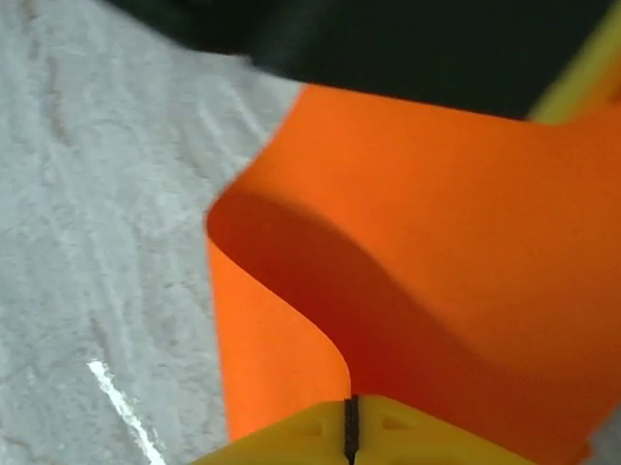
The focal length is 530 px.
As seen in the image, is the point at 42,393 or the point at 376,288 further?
the point at 42,393

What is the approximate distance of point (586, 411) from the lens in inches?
3.69

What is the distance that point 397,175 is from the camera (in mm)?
117

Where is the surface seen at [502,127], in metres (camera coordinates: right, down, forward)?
(0.039, -0.021, 0.104)

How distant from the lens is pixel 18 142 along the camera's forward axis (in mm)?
197

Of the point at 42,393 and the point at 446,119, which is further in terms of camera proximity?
the point at 42,393

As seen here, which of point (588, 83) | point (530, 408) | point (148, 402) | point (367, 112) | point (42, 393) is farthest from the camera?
point (42, 393)

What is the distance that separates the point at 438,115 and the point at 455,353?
0.165 feet

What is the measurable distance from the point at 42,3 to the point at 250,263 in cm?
13.5

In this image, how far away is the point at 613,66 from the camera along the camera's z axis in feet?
0.213

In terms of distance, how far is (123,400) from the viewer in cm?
15.9

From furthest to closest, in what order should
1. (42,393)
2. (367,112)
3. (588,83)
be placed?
(42,393)
(367,112)
(588,83)

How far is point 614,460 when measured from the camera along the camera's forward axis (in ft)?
0.300

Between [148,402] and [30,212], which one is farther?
[30,212]

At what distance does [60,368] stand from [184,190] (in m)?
0.075

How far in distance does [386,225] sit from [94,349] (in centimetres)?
10.3

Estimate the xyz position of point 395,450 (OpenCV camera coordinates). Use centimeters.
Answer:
(1.1, 2.9, 7.1)

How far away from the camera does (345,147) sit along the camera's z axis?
124 millimetres

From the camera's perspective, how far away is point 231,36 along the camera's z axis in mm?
60

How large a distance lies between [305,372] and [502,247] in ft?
0.166

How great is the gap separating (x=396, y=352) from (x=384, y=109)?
0.177ft

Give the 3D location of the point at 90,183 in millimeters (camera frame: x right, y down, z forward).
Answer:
(-70, -16, 174)

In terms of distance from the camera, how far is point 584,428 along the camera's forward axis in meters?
0.094
